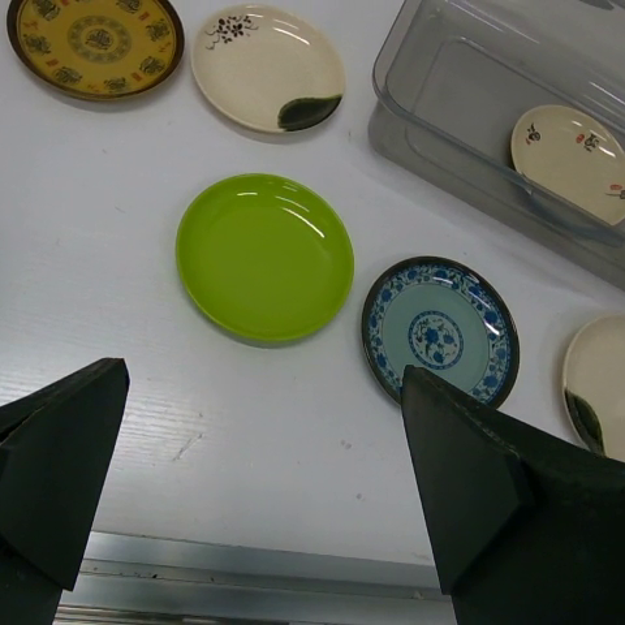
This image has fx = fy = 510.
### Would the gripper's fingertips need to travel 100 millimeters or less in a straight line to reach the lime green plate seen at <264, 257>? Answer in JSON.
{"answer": false}

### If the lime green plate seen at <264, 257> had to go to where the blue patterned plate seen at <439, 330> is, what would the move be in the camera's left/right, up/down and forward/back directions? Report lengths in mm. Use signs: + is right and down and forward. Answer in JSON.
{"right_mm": 155, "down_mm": 62, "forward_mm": 20}

